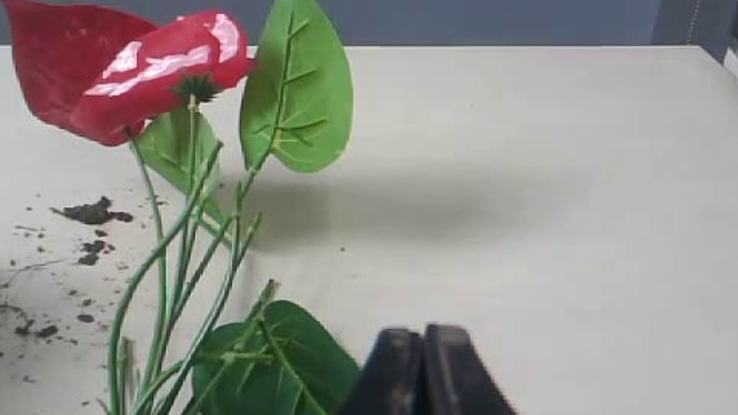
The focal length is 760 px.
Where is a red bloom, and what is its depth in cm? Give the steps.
Pixel: (99, 71)
Edge pixels: (118, 144), (128, 14)
Size in the image = √((128 - 118)² + (144 - 14)²) = 130 px
True size ≈ 7.2 cm
Depth = focal length · true size / size in the image = 760 · 7.2 / 130 = 42.1 cm
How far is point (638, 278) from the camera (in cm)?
42.9
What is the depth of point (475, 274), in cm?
42.5
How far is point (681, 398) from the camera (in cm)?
35.7
